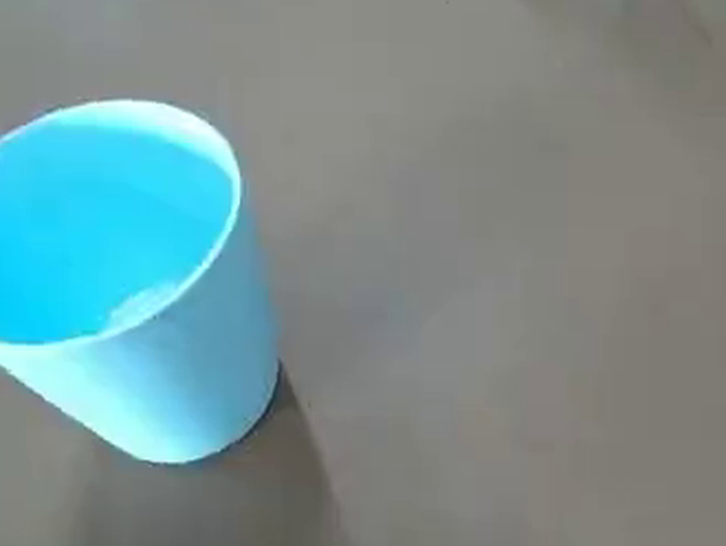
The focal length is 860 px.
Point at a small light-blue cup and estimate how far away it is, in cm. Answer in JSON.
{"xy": [89, 247], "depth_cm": 24.5}
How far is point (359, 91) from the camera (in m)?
0.341
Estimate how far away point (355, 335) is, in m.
0.275
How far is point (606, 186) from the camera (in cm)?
30.3
